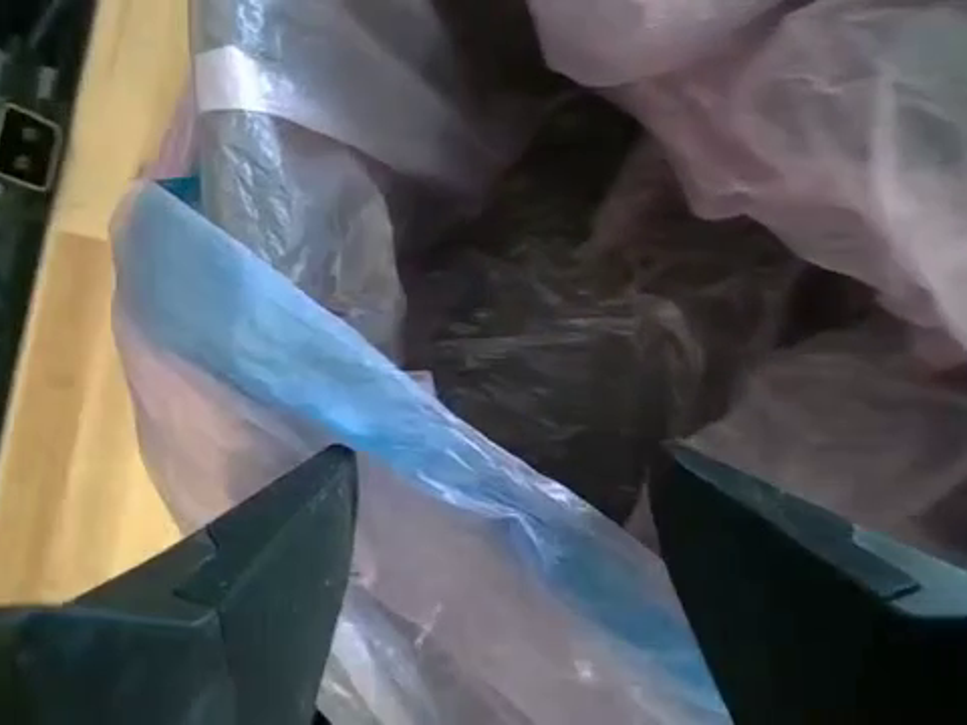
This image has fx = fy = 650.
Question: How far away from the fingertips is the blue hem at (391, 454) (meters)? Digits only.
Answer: 0.021

